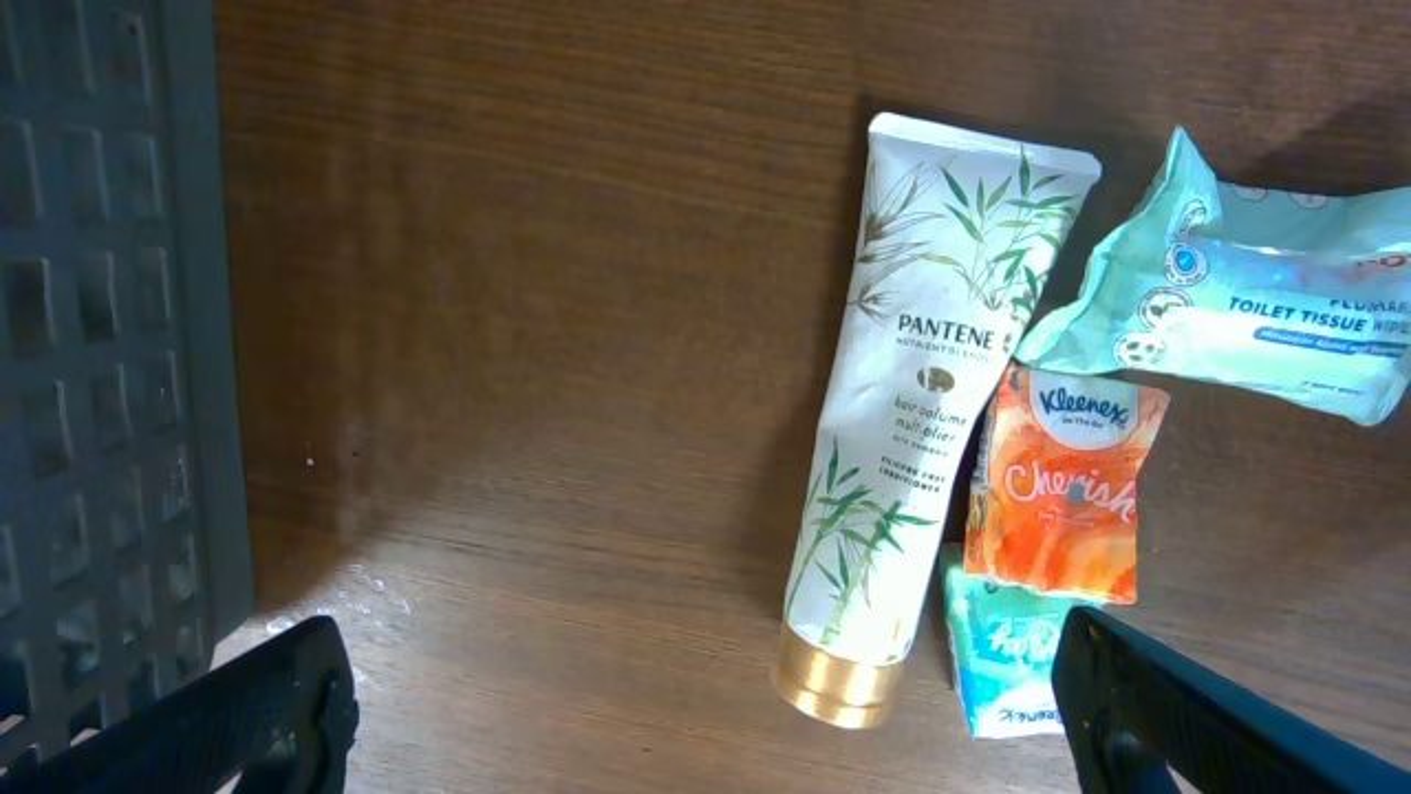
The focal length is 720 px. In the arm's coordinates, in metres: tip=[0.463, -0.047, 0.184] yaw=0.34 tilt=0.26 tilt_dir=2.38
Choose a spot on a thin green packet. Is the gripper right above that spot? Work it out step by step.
Thin green packet: pixel (1246, 285)
Going straight down, the gripper lands at: (764, 379)
Error right in the image ≈ 0.143 m
Error up in the image ≈ 0.043 m
Image right, in the arm's axes = (cos(yaw), sin(yaw)) = (cos(0.34), sin(0.34)) = (0.943, 0.333)
Image up, in the arm's axes = (-sin(yaw), cos(yaw)) = (-0.333, 0.943)
Move = error right * image right + error up * image up = 0.143 * (0.943, 0.333) + 0.043 * (-0.333, 0.943) = (0.121, 0.088) m
Goal = tip + move = (0.463, -0.047) + (0.121, 0.088) = (0.584, 0.041) m
Length of the move = sqrt(0.121^2 + 0.088^2) = 0.150 m
Lined up (within 0.02 m)? 0.150 >= 0.02, so no
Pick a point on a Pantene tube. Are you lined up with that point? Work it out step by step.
Pantene tube: pixel (973, 199)
Going straight down, the gripper lands at: (764, 379)
Error right in the image ≈ 0.067 m
Error up in the image ≈ 0.067 m
Image right, in the arm's axes = (cos(yaw), sin(yaw)) = (cos(0.34), sin(0.34)) = (0.943, 0.333)
Image up, in the arm's axes = (-sin(yaw), cos(yaw)) = (-0.333, 0.943)
Move = error right * image right + error up * image up = 0.067 * (0.943, 0.333) + 0.067 * (-0.333, 0.943) = (0.041, 0.085) m
Goal = tip + move = (0.463, -0.047) + (0.041, 0.085) = (0.504, 0.038) m
Length of the move = sqrt(0.041^2 + 0.085^2) = 0.094 m
Lined up (within 0.02 m)? 0.094 >= 0.02, so no
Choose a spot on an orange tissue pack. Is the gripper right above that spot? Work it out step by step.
Orange tissue pack: pixel (1070, 422)
Going straight down, the gripper lands at: (764, 379)
Error right in the image ≈ 0.103 m
Error up in the image ≈ -0.005 m
Image right, in the arm's axes = (cos(yaw), sin(yaw)) = (cos(0.34), sin(0.34)) = (0.943, 0.333)
Image up, in the arm's axes = (-sin(yaw), cos(yaw)) = (-0.333, 0.943)
Move = error right * image right + error up * image up = 0.103 * (0.943, 0.333) + (-0.005) * (-0.333, 0.943) = (0.099, 0.030) m
Goal = tip + move = (0.463, -0.047) + (0.099, 0.030) = (0.562, -0.017) m
Length of the move = sqrt(0.099^2 + 0.030^2) = 0.103 m
Lined up (within 0.02 m)? 0.103 >= 0.02, so no
